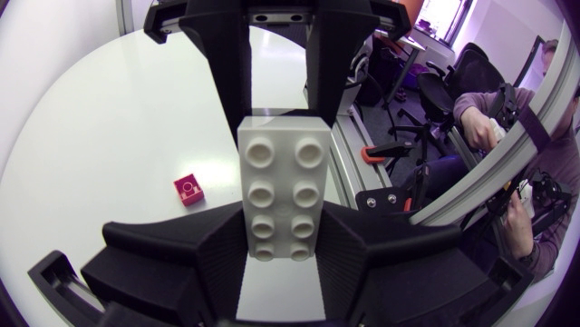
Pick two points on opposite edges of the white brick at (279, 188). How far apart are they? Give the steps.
Physical span ≈ 3.3 cm
Endpoints: (242, 188), (324, 188)
Span in pixels = 324 - 242 = 82 px
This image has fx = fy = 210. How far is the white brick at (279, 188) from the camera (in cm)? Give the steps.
Depth = focal length × physical span / span in pixels = 210 × 3.3 / 82 = 8.5 cm
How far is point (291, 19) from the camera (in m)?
0.103
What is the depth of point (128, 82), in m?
0.387
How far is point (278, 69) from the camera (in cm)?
50.1
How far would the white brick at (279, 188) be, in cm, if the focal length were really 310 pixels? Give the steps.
Depth = focal length × physical span / span in pixels = 310 × 3.3 / 82 = 12.5 cm
